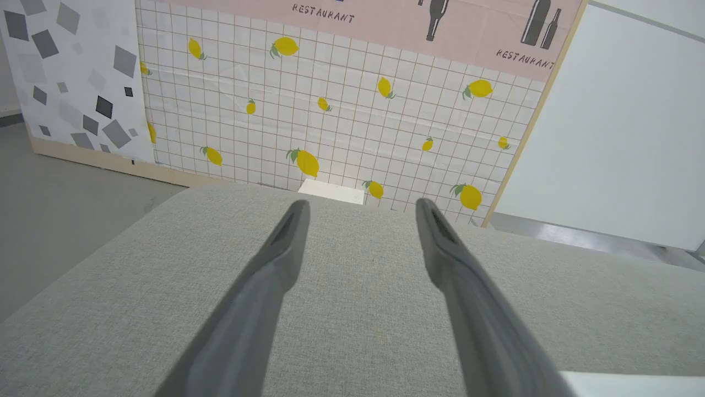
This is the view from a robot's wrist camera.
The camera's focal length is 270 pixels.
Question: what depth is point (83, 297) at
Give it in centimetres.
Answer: 22.7 centimetres.

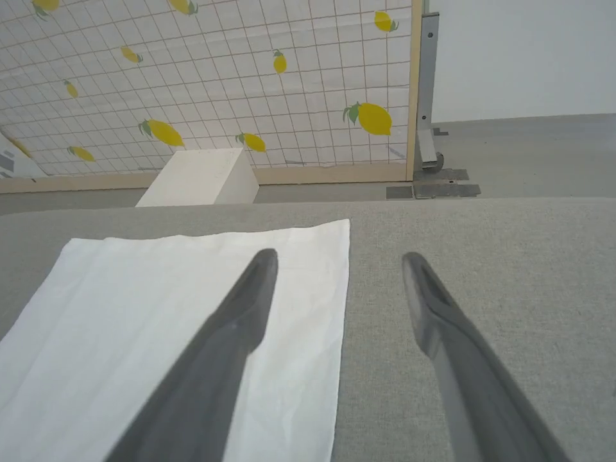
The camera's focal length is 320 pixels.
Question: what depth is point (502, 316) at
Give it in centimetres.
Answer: 23.7 centimetres.

